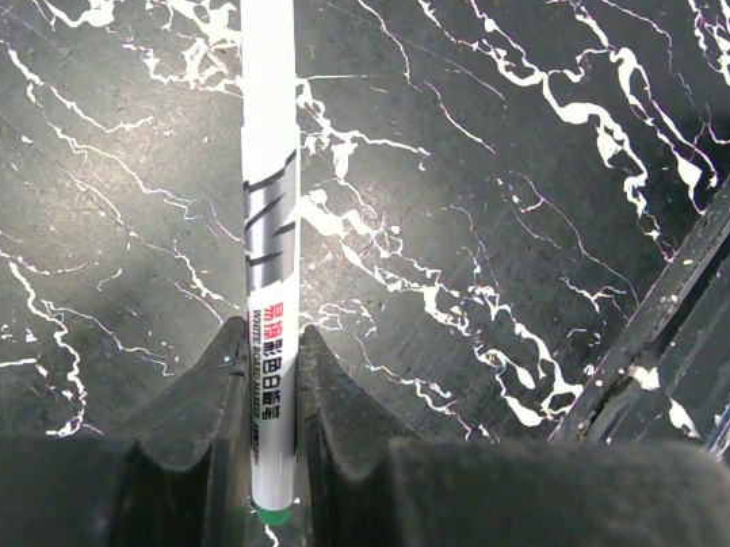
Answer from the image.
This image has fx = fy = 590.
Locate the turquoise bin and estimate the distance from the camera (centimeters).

Not found.

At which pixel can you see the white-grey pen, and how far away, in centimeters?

(268, 176), 9.4 cm

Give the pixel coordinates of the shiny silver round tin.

Not in frame.

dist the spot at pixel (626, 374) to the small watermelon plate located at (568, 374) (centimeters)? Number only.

No small watermelon plate visible.

